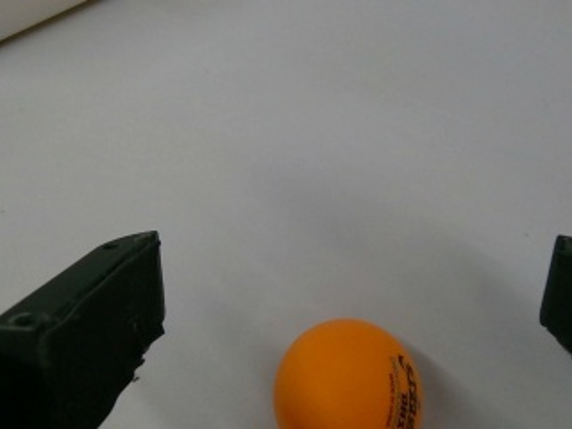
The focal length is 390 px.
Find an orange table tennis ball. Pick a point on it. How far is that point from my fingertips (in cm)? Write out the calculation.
Where the fingertips would meet: pixel (342, 236), depth ≈ 11.2 cm
Orange table tennis ball: pixel (349, 376), depth ≈ 9.6 cm
Ahead = object depth − fingertip depth = 9.6 − 11.2 = -1.6 cm
Right of the fingertips ≈ 0.0 cm
Down from the fingertips ≈ 3.3 cm
Distance = √(ahead² + right² + down²) = √((-1.6)² + 0.0² + 3.3²) = 3.7 cm
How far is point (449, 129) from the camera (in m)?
0.188
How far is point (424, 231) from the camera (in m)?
0.156
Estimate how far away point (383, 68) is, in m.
0.218
